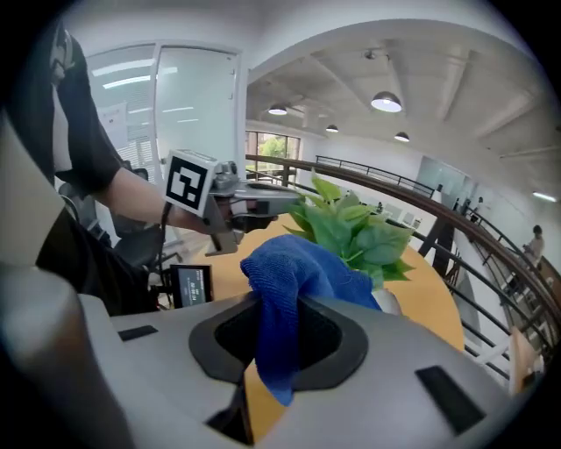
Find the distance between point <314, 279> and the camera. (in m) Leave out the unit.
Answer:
0.10
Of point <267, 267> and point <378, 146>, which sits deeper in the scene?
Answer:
point <378, 146>
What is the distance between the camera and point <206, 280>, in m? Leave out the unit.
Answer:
0.25
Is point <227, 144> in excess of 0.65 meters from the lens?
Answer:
Yep.
